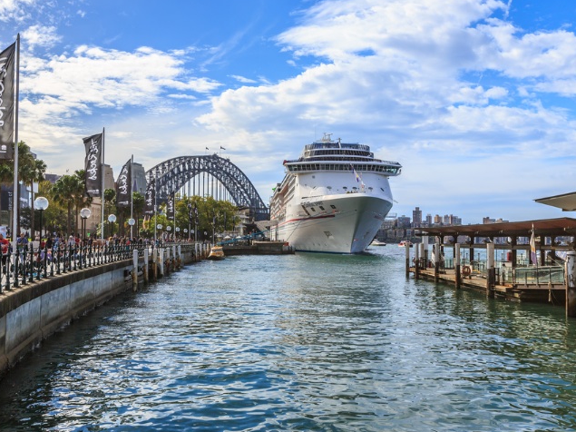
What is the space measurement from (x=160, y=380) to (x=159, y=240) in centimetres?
6368

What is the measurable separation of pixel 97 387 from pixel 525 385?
10.8 m

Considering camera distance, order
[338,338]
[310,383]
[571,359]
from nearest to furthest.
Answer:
[310,383] < [571,359] < [338,338]

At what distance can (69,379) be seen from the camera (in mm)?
15538

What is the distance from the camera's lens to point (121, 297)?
36.8 metres

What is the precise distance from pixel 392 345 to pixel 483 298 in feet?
56.5

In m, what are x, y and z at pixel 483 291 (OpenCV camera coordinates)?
(12.36, 4.78, 37.86)

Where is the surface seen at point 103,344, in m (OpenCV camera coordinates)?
(-6.34, 4.42, 20.50)

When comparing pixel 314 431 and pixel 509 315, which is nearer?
pixel 314 431

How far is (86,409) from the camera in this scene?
13.1 m

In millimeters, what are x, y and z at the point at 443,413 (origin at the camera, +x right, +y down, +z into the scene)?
(3355, 4270, 12970)

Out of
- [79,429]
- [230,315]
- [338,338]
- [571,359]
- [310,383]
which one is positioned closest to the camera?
[79,429]

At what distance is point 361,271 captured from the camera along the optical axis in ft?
202

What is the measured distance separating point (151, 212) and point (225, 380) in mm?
57736

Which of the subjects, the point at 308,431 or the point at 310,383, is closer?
the point at 308,431

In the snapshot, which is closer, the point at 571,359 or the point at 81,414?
the point at 81,414

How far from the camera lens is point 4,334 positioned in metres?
15.2

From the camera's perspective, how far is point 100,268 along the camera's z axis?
31.8 meters

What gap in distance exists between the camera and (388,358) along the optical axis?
1837 centimetres

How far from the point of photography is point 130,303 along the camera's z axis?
33.4 metres

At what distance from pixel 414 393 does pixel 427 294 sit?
25.5m

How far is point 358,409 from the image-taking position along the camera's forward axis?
13.2 m

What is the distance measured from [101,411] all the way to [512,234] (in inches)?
1374
